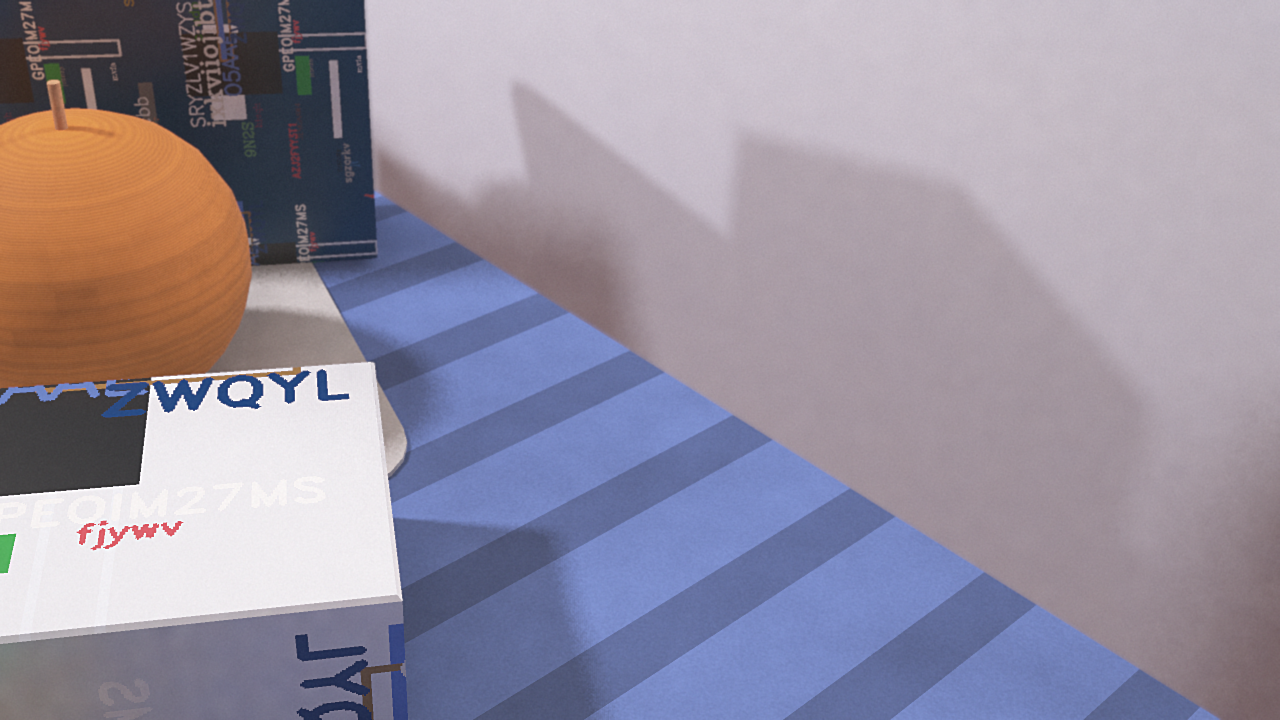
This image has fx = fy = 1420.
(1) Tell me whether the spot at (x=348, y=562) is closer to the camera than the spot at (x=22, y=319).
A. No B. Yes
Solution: B
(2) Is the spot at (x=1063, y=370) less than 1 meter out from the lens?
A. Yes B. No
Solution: A
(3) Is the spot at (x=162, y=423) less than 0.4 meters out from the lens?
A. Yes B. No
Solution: A
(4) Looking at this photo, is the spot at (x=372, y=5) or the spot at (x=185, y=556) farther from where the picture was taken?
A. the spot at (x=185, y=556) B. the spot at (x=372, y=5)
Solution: B
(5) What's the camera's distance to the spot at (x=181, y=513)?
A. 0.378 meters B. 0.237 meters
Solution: B
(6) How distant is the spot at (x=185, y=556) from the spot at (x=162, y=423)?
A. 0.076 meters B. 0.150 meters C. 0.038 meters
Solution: C
